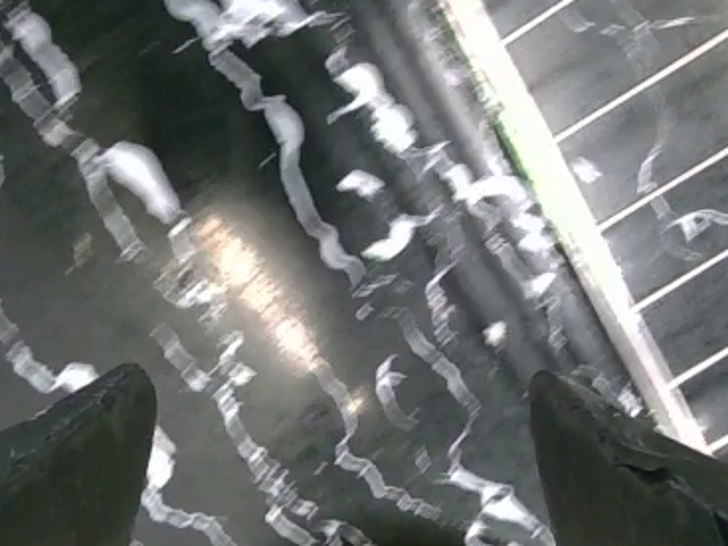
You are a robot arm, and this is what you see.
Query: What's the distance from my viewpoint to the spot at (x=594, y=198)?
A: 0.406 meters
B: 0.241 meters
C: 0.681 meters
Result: B: 0.241 meters
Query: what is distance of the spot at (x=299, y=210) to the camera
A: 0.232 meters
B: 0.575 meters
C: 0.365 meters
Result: A: 0.232 meters
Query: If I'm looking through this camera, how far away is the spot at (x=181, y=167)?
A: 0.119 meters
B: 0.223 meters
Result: B: 0.223 meters
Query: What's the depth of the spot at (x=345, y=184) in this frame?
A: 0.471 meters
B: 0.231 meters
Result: B: 0.231 meters
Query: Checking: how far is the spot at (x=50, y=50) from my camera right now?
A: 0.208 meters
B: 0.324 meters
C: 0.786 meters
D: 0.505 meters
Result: A: 0.208 meters
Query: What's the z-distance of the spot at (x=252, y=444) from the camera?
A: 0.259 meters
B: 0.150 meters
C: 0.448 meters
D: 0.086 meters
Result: A: 0.259 meters
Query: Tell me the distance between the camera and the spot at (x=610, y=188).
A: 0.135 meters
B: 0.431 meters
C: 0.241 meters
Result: C: 0.241 meters
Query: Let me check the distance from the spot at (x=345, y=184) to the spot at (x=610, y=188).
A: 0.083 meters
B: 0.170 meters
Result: A: 0.083 meters
